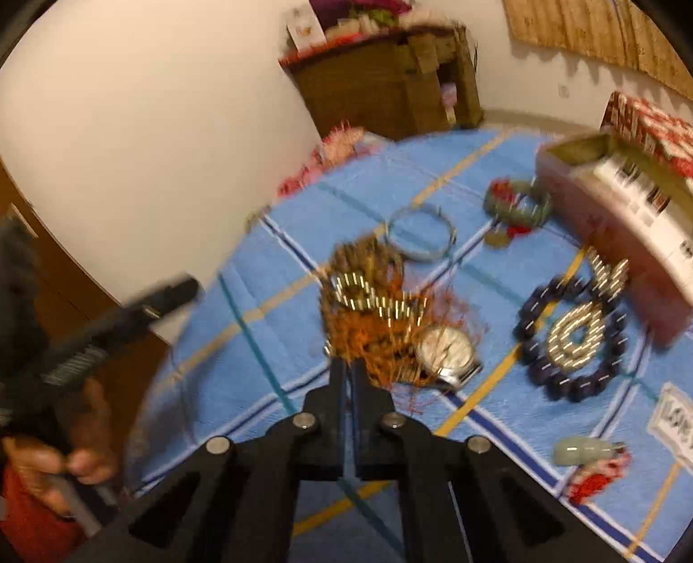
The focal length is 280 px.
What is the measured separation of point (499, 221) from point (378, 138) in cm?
105.4

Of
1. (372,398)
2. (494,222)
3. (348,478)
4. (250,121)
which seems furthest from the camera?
(250,121)

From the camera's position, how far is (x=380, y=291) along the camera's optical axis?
0.592 ft

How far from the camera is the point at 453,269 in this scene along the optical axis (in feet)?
0.613

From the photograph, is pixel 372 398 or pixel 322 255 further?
pixel 322 255

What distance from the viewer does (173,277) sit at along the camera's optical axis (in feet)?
3.090

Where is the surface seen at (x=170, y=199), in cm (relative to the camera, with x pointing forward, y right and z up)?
(84.8, -65.3, 31.7)

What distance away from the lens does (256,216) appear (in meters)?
1.140

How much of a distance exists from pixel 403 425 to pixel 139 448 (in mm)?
227

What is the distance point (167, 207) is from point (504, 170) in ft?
3.428

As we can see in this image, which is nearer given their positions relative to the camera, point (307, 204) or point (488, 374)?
point (488, 374)

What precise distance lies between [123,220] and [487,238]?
3.481 ft

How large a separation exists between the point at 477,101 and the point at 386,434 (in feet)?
7.086

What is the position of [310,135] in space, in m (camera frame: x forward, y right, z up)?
(1.269, -0.180, 0.753)

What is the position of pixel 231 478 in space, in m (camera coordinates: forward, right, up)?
(0.055, -0.031, -0.052)

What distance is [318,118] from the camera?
3.994 feet

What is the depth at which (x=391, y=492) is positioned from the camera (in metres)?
0.104

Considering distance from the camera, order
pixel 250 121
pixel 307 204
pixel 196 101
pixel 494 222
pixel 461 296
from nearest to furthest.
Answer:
pixel 461 296 < pixel 494 222 < pixel 307 204 < pixel 196 101 < pixel 250 121

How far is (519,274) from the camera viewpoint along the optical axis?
0.540 feet

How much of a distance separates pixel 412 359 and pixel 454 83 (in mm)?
1760

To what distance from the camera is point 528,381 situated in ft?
0.392

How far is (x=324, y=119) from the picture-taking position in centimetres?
120.6

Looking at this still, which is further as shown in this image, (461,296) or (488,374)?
(461,296)
